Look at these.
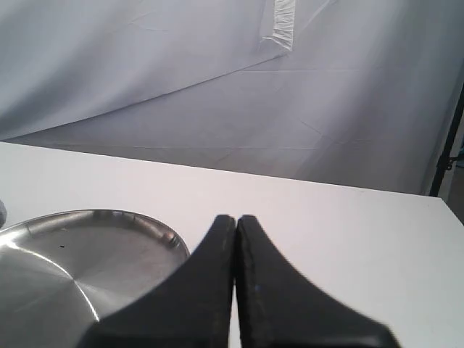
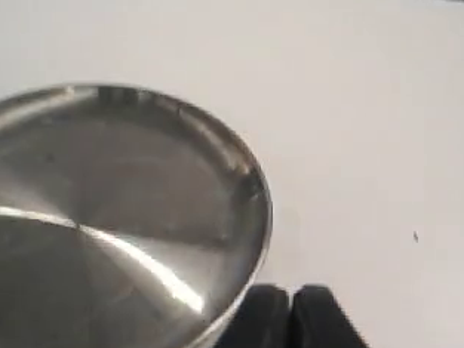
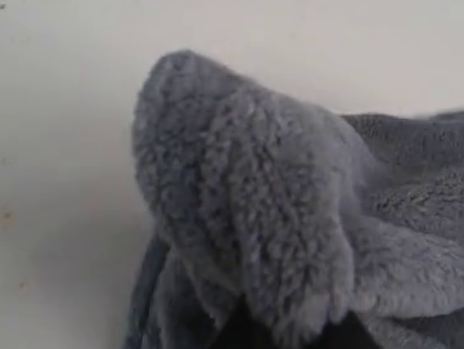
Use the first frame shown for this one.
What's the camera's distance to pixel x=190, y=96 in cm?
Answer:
106.6
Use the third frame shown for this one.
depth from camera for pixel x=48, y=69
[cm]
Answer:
39.7
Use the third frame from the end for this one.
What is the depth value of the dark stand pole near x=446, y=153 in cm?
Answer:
100.9
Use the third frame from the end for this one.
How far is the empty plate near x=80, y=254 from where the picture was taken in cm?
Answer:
45.0
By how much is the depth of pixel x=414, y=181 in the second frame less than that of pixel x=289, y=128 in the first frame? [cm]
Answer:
53.3
